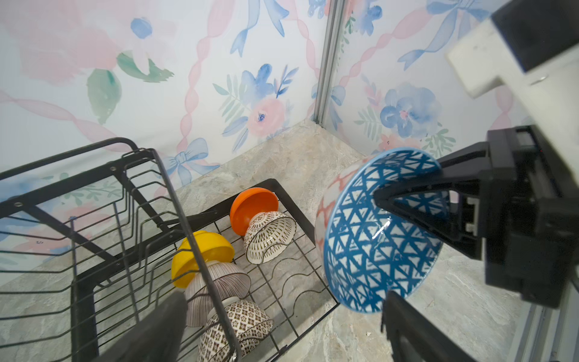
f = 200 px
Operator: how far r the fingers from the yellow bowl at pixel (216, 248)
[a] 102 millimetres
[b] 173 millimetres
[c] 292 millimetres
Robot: c
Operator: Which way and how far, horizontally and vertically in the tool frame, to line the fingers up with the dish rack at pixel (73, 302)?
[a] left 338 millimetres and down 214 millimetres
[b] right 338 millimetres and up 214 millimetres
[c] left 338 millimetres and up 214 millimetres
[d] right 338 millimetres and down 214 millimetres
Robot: a
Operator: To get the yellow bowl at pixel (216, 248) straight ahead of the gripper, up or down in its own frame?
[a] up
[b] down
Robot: b
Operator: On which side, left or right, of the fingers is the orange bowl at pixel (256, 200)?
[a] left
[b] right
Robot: a
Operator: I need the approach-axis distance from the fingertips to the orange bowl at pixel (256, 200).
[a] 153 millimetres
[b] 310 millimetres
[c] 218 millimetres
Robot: b
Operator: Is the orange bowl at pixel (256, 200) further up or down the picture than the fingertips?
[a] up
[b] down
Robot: a
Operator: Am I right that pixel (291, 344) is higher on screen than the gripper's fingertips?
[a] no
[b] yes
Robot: a
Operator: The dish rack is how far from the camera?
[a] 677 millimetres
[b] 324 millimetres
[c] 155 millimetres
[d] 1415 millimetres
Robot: b
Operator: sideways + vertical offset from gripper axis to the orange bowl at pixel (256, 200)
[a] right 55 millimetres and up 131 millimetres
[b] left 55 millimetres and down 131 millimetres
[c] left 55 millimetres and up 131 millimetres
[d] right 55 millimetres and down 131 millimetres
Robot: b
